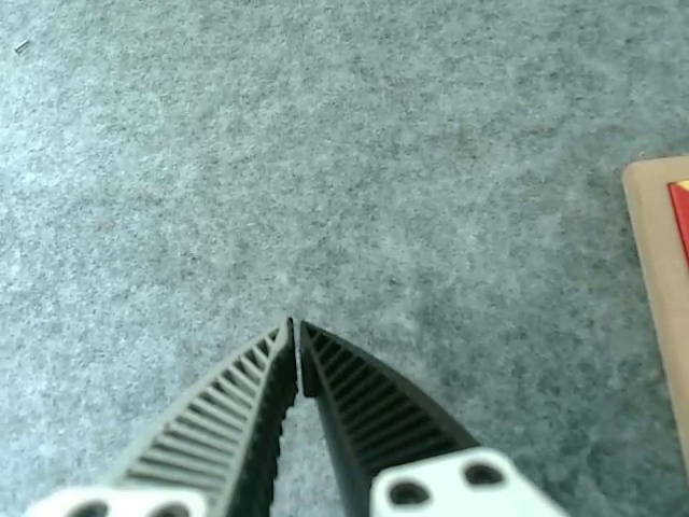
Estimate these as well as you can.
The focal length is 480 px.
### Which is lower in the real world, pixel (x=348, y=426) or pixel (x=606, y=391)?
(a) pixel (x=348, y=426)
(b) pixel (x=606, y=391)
(b) pixel (x=606, y=391)

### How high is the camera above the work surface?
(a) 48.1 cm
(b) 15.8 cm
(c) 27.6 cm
(b) 15.8 cm

